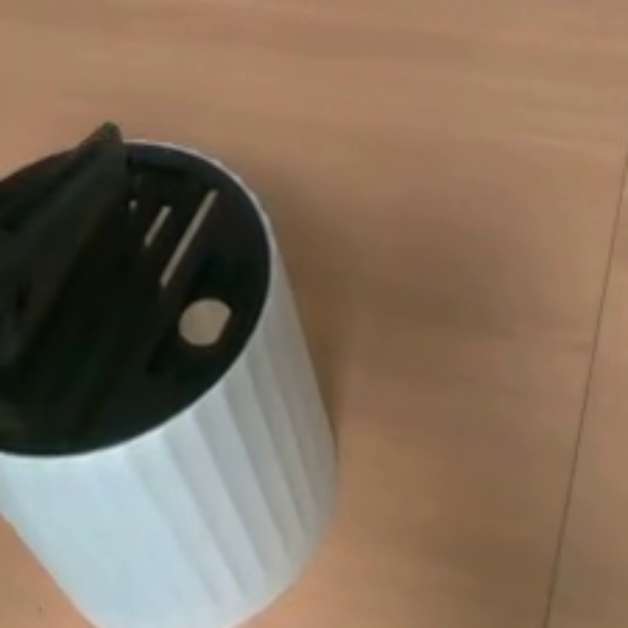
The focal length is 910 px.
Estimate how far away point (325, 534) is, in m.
0.481
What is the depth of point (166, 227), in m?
0.384
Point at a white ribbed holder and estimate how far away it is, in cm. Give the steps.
Location: (171, 523)
Endpoints: (44, 566), (312, 374)
Span in the image = √((312 − 44)² + (566 − 374)²) = 330 px
Real span ≈ 14.2 cm
Depth = focal length × real span ÷ span in the image = 910 × 14.2 ÷ 330 = 39.2 cm
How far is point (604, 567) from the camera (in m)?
0.448
